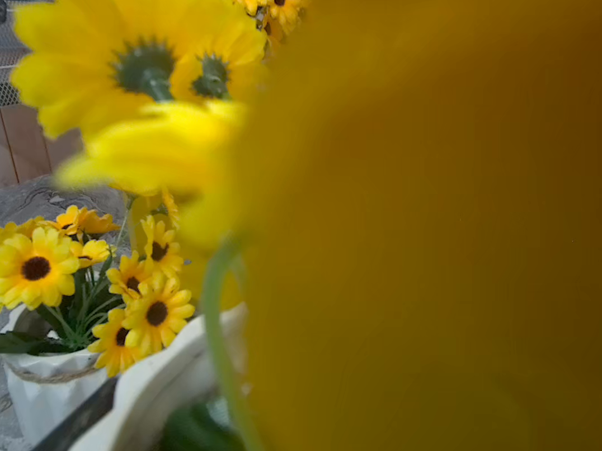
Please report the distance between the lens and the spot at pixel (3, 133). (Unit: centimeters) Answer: 60.8 centimeters.
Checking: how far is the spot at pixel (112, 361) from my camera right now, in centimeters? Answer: 21.7 centimeters.
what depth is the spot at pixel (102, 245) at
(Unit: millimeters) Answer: 239 millimeters.
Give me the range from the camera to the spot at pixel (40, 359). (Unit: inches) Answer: 9.3 inches.
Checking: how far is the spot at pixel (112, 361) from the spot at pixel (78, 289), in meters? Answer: 0.056 meters.
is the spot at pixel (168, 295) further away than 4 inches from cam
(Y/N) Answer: Y.
